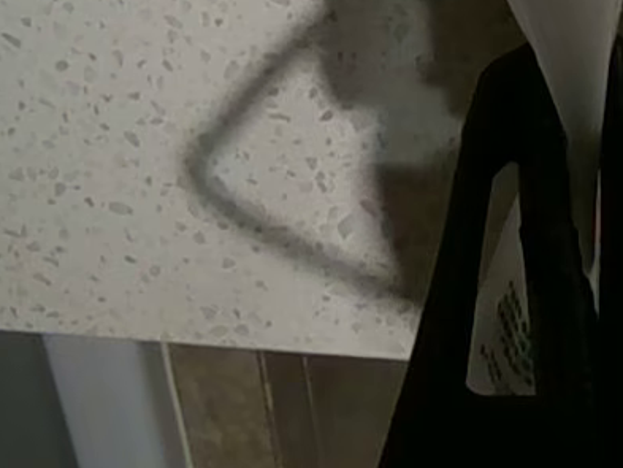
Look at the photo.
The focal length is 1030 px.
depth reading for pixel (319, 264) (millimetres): 291
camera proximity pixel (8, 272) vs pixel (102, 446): pixel (8, 272)
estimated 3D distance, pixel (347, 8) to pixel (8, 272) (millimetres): 144
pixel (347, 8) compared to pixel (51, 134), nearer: pixel (347, 8)
